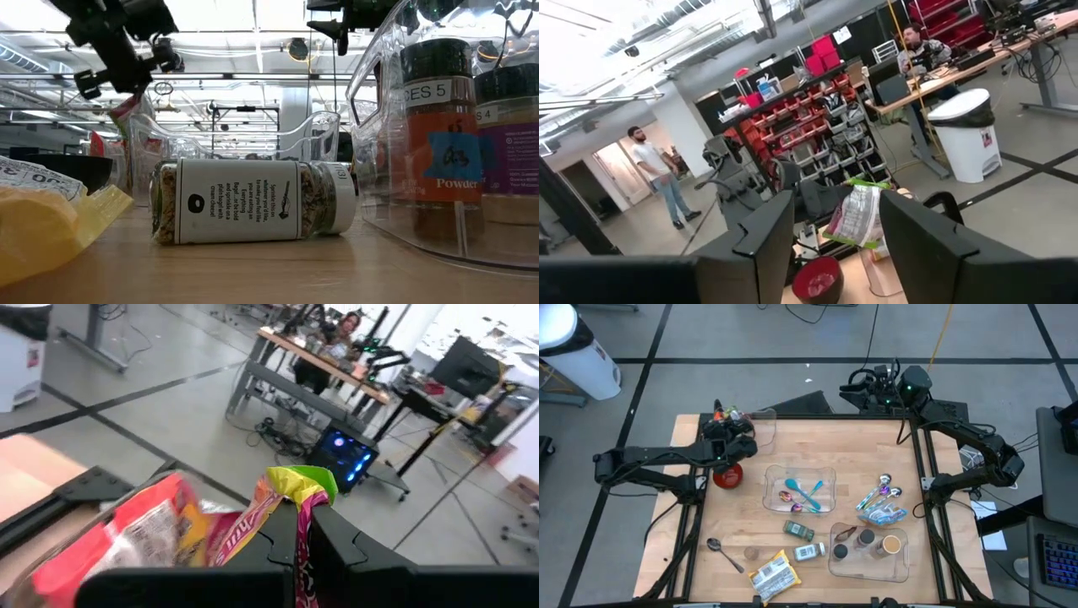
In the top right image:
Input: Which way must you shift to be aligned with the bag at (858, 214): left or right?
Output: right
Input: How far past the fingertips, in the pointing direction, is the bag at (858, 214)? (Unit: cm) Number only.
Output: 31.3
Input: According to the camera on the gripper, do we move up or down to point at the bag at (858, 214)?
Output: down
